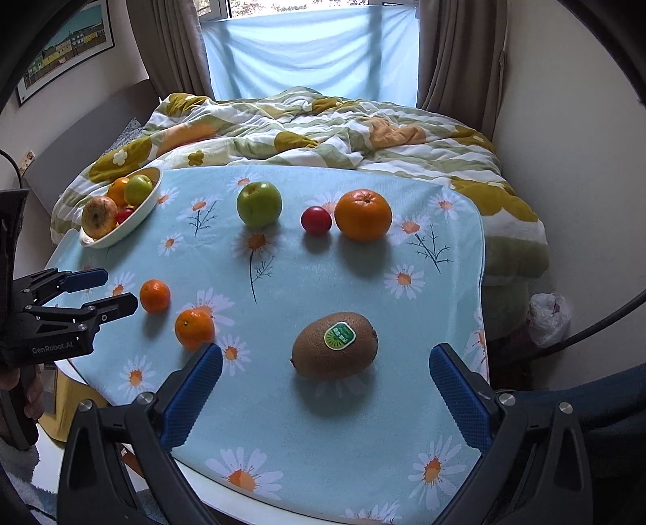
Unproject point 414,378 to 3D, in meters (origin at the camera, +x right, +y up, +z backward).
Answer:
(0.073, -0.083, -0.180)

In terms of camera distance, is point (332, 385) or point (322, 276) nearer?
point (332, 385)

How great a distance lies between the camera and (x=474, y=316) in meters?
0.164

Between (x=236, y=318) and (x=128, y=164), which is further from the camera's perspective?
(x=128, y=164)

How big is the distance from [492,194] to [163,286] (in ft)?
1.936

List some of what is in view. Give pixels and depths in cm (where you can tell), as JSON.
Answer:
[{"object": "white plastic bag", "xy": [549, 315]}, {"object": "rumpled quilt", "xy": [323, 129], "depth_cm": 82.3}, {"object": "brown kiwi", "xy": [335, 345], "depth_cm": 16.5}, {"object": "pale blue sheet", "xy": [311, 53]}]

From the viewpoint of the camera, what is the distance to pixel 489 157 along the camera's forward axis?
2.082 ft

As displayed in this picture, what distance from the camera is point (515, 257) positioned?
0.372 meters

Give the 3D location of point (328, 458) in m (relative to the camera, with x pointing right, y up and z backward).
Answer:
(0.004, -0.135, -0.148)

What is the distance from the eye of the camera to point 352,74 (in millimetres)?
1081

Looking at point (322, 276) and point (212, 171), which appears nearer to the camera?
point (322, 276)

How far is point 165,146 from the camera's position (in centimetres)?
76.1

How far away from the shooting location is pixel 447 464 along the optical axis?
0.434 feet

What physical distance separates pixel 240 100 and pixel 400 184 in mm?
1367

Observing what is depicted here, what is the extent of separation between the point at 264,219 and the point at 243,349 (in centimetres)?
13.8

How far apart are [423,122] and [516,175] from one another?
0.445 m

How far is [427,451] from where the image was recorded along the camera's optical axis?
142mm

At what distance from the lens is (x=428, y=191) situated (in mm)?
308
